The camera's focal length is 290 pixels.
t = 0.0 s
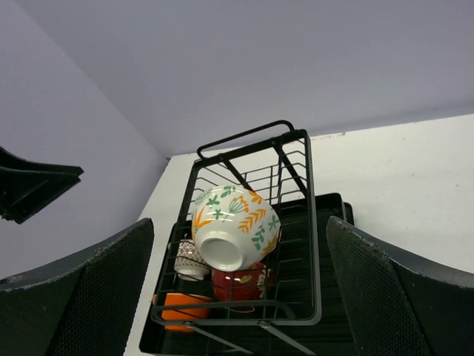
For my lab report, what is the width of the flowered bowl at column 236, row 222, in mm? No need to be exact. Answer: 99 millimeters
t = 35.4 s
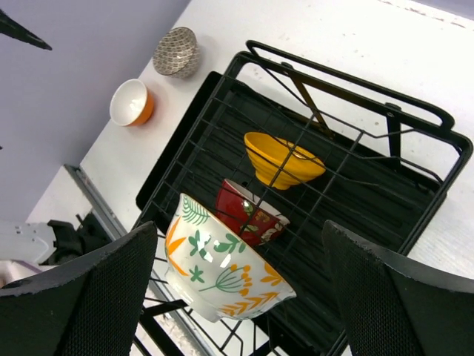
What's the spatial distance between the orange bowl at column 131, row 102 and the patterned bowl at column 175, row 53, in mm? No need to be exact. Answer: 169 millimeters
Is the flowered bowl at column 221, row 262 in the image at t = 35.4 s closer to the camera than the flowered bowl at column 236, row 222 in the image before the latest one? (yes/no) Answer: yes
